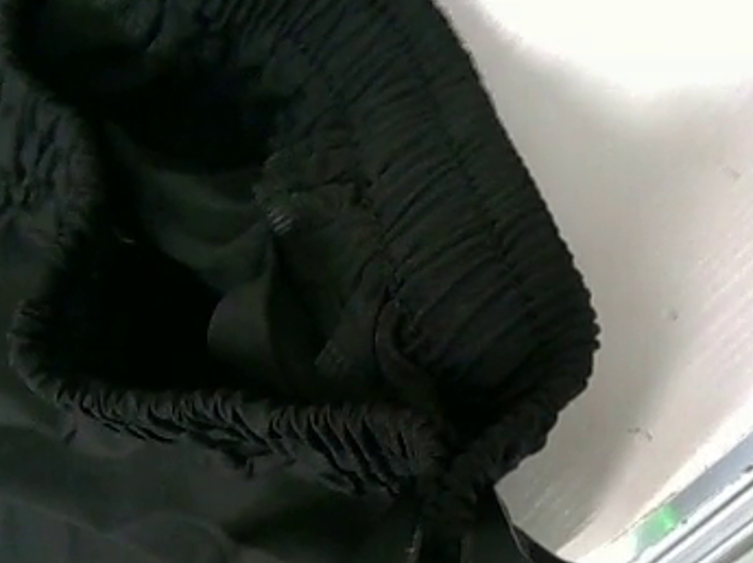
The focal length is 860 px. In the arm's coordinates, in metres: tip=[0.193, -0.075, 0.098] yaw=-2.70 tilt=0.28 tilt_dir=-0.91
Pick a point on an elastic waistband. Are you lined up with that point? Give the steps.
Elastic waistband: pixel (487, 254)
Spot straight below the gripper: (461, 425)
Gap right in the picture: about 0.003 m
Gap up in the picture: about 0.027 m
Picture right, in the arm's axes = (cos(yaw), sin(yaw)) = (cos(-2.70), sin(-2.70)) = (-0.904, -0.427)
Picture up, in the arm's axes = (-sin(yaw), cos(yaw)) = (0.427, -0.904)
Move = gap right * picture right + gap up * picture up = 0.003 * (-0.904, -0.427) + 0.027 * (0.427, -0.904) = (0.009, -0.026) m
New position = tip + move = (0.193, -0.075) + (0.009, -0.026) = (0.202, -0.101) m
Length of the move = sqrt(0.009^2 + (-0.026)^2) = 0.028 m
Lined up (within 0.02 m)? 0.028 >= 0.02, so no
